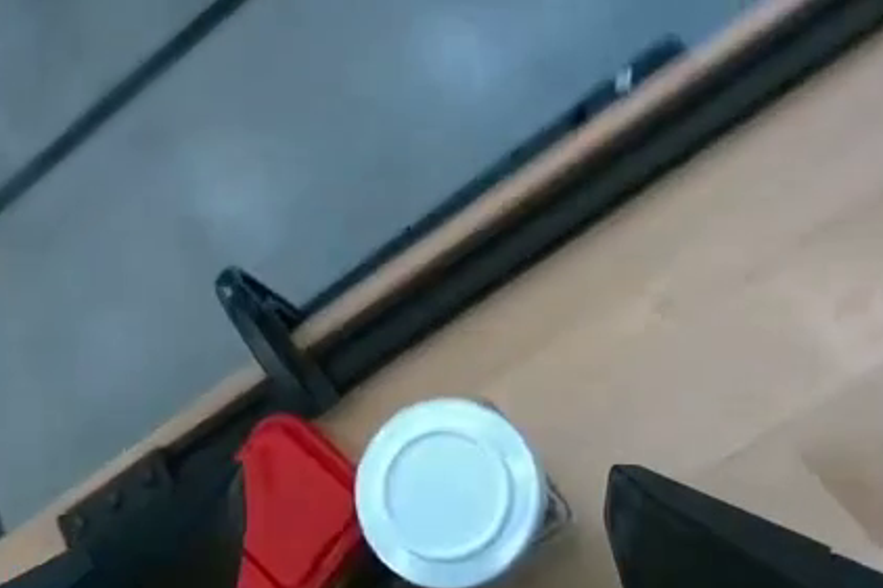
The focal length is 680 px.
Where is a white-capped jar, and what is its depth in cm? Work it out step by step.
Pixel: (450, 494)
Opposite edges: (390, 417), (506, 571)
Apparent size = sqrt((506 - 390)^2 + (571 - 417)^2) = 193 px
True size: about 4.5 cm
Depth = focal length * true size / apparent size = 680 * 4.5 / 193 = 15.9 cm
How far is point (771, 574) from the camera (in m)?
0.069
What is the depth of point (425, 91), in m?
1.229
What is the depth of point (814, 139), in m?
0.243
